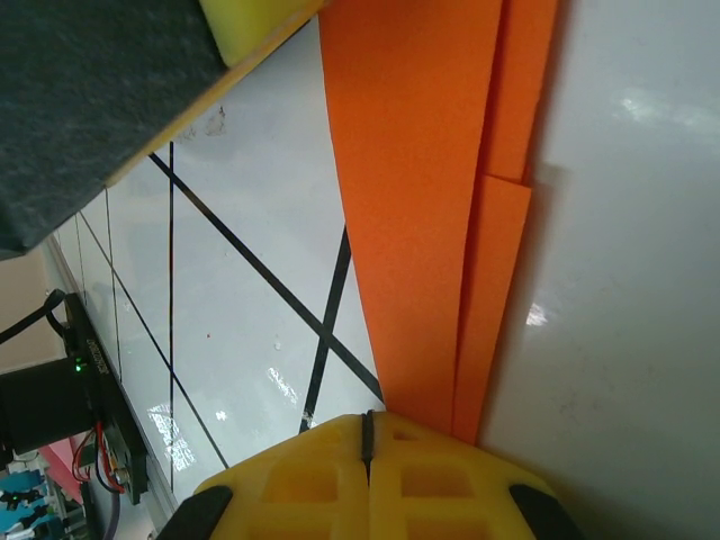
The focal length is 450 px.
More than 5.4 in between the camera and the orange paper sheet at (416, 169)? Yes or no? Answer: no
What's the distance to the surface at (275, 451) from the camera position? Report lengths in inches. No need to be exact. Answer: It's roughly 3 in from the lens.
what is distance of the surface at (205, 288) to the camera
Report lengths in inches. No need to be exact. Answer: I'd estimate 6 in.
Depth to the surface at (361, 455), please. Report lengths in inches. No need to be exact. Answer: About 3 in.
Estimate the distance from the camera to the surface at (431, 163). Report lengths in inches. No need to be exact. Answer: Roughly 3 in from the viewpoint.
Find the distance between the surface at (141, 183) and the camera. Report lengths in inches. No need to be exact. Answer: It's about 8 in away.
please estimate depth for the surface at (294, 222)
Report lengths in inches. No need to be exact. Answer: Approximately 4 in.
